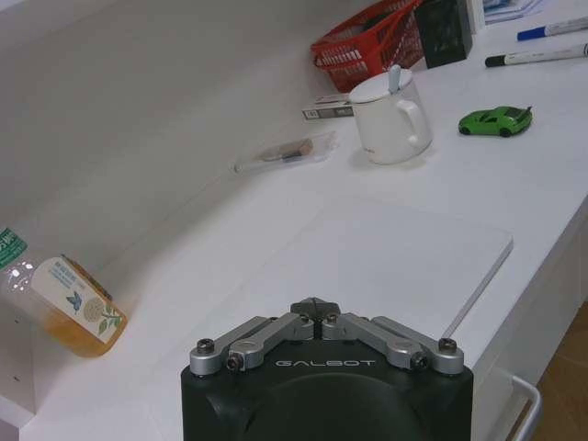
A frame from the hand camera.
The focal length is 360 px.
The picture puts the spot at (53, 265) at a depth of 39.1 cm.
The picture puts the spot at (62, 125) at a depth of 55.4 cm.
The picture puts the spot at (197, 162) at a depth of 69.3 cm.
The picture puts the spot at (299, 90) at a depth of 80.5 cm.
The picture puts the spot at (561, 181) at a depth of 33.3 cm.
